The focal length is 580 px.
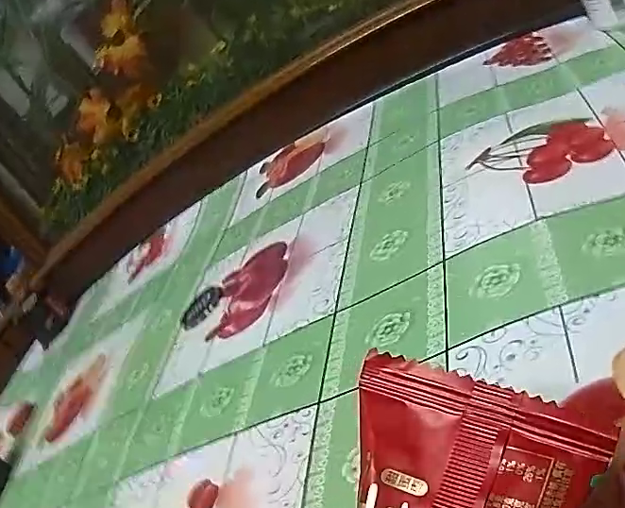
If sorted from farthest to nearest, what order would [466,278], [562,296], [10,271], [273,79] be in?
[10,271] > [273,79] > [466,278] > [562,296]

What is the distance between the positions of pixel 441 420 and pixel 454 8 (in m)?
1.100

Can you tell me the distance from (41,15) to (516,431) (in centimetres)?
147.7

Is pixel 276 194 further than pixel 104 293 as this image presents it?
No

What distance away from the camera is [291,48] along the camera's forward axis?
122.1 centimetres

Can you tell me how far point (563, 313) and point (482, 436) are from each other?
0.384ft

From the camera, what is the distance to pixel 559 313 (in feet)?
0.634

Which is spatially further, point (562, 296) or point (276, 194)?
point (276, 194)

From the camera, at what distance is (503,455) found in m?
0.089

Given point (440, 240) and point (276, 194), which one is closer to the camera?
point (440, 240)

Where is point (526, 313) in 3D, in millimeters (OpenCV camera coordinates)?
(78, 20, 204)

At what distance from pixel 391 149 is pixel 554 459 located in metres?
0.349

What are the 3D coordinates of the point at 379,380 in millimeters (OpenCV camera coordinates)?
(13, 24, 109)

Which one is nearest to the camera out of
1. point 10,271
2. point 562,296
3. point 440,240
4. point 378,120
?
point 562,296

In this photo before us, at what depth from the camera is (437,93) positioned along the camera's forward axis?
0.453m

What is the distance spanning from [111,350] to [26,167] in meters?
1.212

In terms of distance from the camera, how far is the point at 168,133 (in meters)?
1.331

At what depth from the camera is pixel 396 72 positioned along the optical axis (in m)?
1.128

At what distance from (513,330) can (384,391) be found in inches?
4.38

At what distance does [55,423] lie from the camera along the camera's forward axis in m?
0.450

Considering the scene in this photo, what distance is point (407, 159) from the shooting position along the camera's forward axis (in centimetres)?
38.4

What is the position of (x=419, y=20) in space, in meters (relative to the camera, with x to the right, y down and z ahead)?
(0.182, -0.467, 1.068)

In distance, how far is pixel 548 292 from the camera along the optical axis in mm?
205
